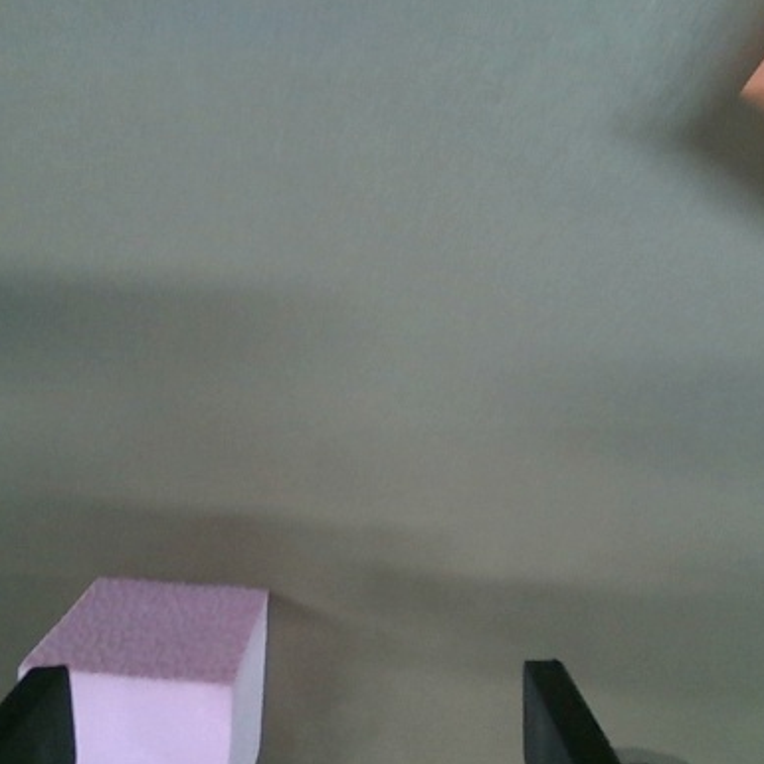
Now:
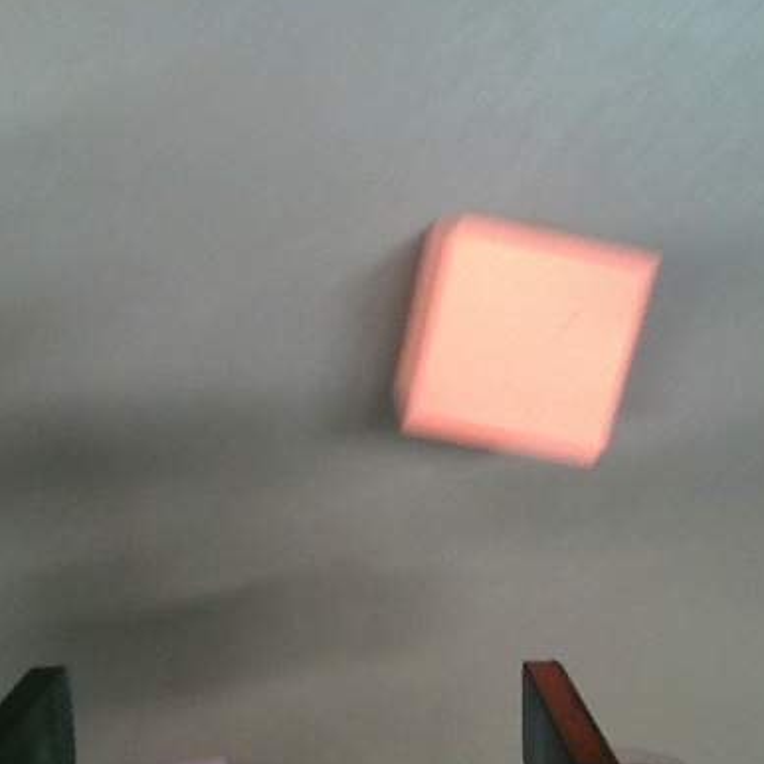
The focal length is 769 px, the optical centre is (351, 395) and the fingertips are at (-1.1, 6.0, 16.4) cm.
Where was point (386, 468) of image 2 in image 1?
[686, 227]
